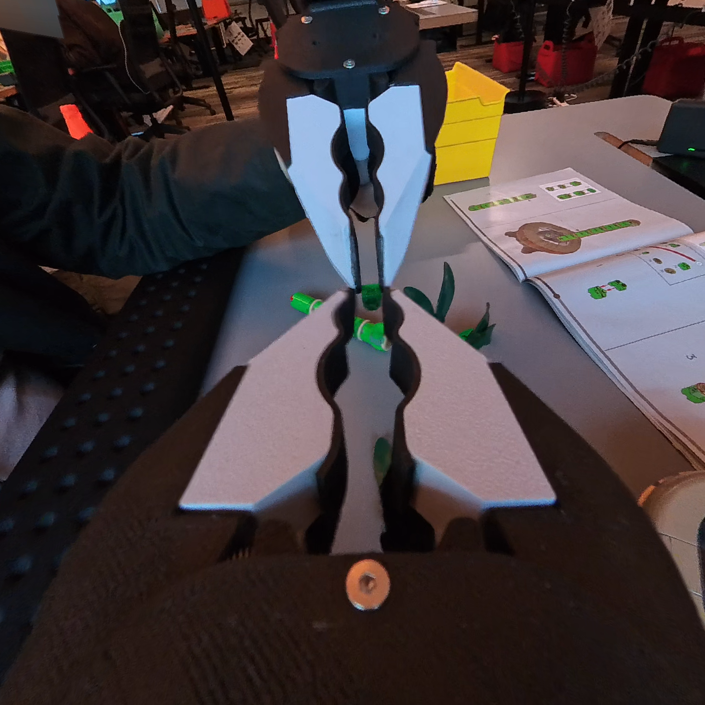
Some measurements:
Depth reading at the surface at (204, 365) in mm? 305 mm
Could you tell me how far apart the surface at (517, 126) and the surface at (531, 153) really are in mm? 127 mm
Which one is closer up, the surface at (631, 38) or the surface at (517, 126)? the surface at (517, 126)
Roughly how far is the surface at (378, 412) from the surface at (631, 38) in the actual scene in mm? 3503 mm
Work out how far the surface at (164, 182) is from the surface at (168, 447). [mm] 334 mm
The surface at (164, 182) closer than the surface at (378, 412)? no
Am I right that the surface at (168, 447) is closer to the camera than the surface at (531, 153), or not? yes
